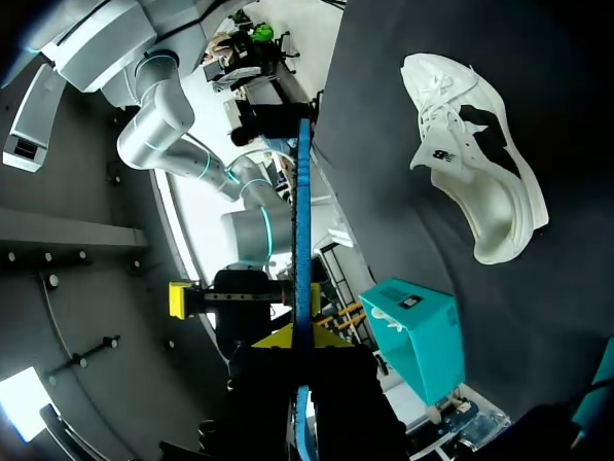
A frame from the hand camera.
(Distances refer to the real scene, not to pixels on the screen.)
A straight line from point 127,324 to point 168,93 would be 2.84 metres long.
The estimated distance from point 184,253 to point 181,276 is 0.34 metres.
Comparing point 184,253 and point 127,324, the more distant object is point 184,253.
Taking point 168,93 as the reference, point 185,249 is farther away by 2.56 metres.
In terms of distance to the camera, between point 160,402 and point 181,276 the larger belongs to point 181,276.
